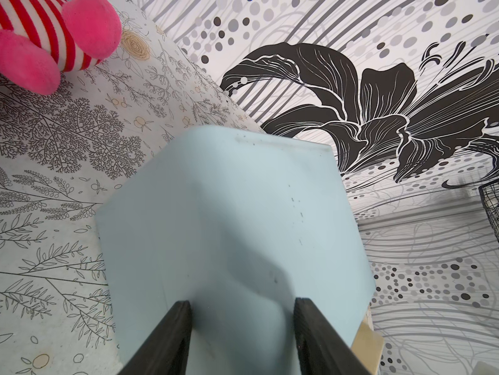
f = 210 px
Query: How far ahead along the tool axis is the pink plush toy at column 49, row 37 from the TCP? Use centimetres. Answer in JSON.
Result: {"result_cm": 12.5}
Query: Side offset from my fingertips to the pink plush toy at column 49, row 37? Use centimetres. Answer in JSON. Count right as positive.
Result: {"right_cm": -14.1}
